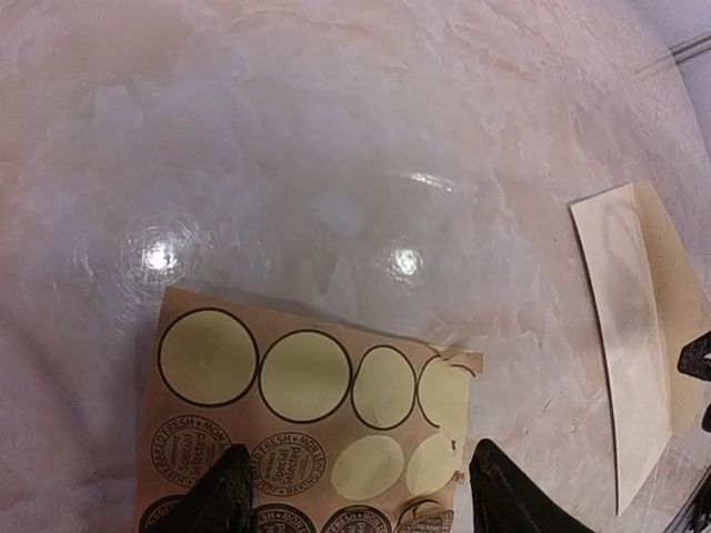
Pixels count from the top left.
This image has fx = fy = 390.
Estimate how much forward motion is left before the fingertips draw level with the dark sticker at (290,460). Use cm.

Roughly 0.8 centimeters

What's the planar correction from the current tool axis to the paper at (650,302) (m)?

0.213 meters to the right, then 0.037 meters down

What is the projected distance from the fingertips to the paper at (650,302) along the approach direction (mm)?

Roughly 132 millimeters

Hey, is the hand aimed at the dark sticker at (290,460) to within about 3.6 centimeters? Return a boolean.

True

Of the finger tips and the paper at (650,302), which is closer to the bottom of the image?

The finger tips

